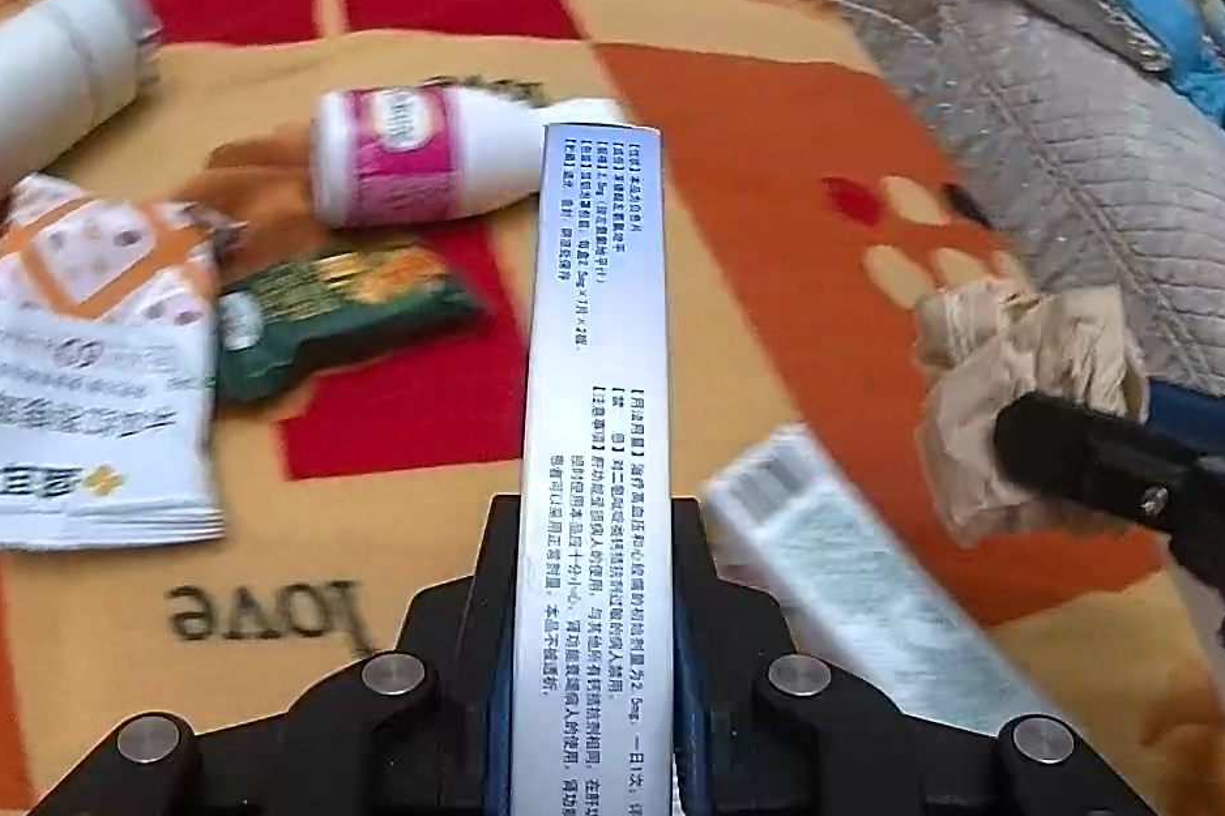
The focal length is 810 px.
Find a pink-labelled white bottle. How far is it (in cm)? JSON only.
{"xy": [395, 153], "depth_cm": 25.7}
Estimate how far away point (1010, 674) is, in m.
0.166
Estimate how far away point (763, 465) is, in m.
0.194
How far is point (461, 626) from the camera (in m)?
0.086
